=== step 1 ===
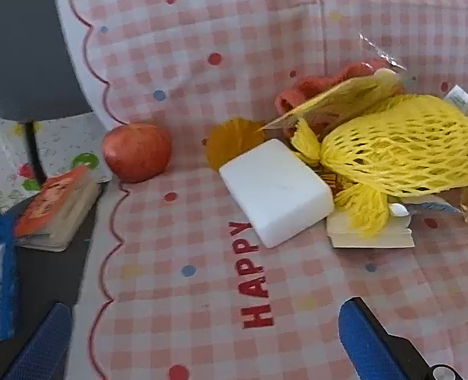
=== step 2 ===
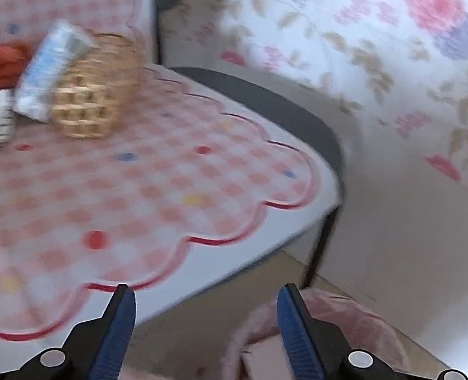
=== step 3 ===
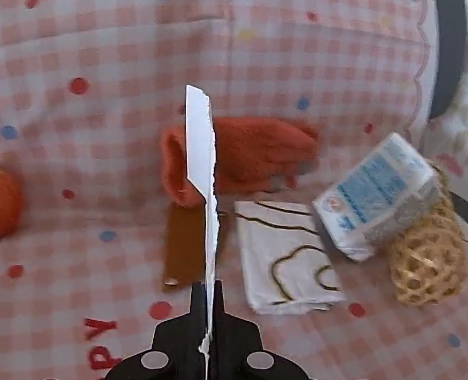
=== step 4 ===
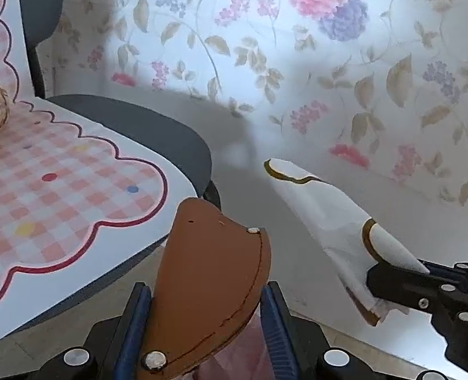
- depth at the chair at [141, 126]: 39 centimeters.
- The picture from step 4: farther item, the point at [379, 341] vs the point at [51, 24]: The point at [379, 341].
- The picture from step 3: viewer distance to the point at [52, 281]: 22 centimeters.
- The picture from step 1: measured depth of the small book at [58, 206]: 32 centimeters.
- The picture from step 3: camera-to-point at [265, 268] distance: 25 centimeters.
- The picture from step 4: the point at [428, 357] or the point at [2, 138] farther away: The point at [428, 357].
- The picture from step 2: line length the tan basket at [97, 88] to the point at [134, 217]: 13 centimeters.
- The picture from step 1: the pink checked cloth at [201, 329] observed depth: 23 centimeters.
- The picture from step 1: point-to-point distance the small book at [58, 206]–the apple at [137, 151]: 11 centimeters.
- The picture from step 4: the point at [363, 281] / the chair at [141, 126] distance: 31 centimeters.
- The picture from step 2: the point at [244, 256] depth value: 25 centimeters.
